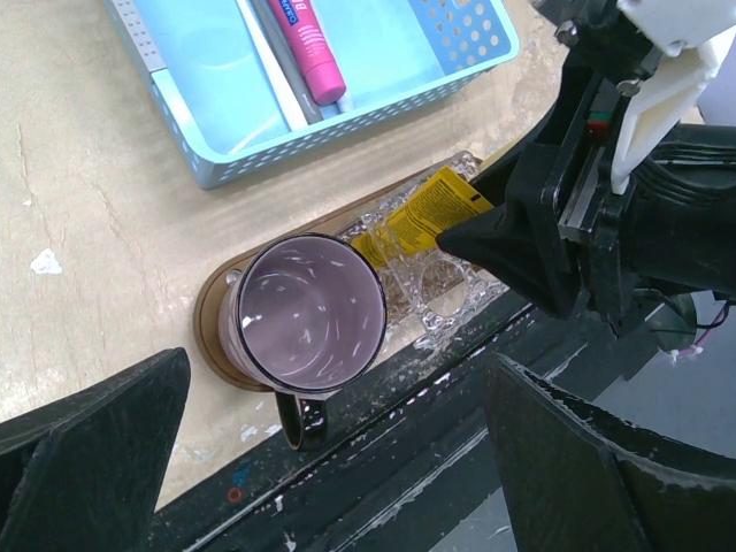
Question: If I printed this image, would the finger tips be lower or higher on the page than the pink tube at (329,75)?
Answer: lower

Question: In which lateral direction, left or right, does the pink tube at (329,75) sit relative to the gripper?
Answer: left

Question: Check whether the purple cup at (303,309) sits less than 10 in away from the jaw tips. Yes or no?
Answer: yes

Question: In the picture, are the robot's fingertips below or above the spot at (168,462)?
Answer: above

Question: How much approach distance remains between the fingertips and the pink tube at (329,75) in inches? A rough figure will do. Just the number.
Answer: 12

